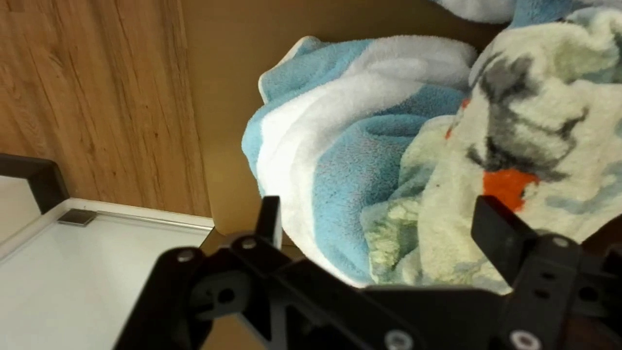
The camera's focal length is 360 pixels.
the depth at the pale greenish towel seen at (x=452, y=209)? Tell me briefly.
=> I'd estimate 17.5 centimetres.
Can you measure the point at (x=111, y=106) to the pale greenish towel seen at (x=452, y=209)? Tell me briefly.
=> ~110.0 centimetres
Estimate, in the real 3D scene, the distance from the point at (x=57, y=278) to the point at (x=210, y=311). Tell me briefly.
=> About 114.8 centimetres apart.
What's the distance to the point at (x=210, y=311) from the camera position? Tell me briefly.
=> It's about 11.2 centimetres away.
camera distance: the point at (x=111, y=106) less than the point at (x=215, y=210)?
=> no
Is the point at (x=123, y=87) nearer than 50 centimetres to the camera or not?
=> no
Between the point at (x=51, y=196) and the point at (x=123, y=87), what's the distance? Tell me briefly.
=> The distance is about 50.1 centimetres.
What is the direct line distance between the point at (x=468, y=55) and the point at (x=215, y=210)? Tell me briefly.
=> approx 38.4 centimetres
